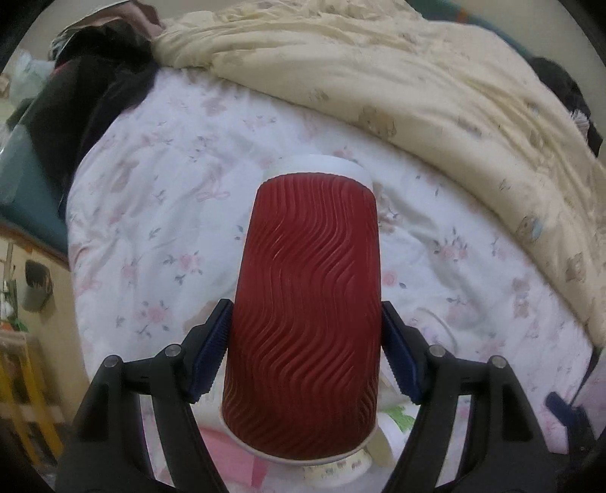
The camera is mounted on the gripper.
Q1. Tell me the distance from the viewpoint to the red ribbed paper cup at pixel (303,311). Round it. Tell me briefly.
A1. Roughly 8 centimeters from the viewpoint.

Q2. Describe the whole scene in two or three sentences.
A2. A gripper with black arms and blue pads holds a dark red cup with a wavy ribbed surface above a bed. The bed has a white floral sheet and a bunched cream blanket, with a few small items lying beneath the cup. Dark fabric hangs at the left edge of the bed.

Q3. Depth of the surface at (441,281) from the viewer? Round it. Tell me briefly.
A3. Roughly 25 centimeters from the viewpoint.

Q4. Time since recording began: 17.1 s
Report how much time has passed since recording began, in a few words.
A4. 17.1 s

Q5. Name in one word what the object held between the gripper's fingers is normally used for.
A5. Drinking

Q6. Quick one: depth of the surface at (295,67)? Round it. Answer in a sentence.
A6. It's roughly 29 centimeters from the lens.

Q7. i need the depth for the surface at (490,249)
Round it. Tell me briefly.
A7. Looks like 25 centimeters.

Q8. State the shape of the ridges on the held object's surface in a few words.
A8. Wavy, curving lines

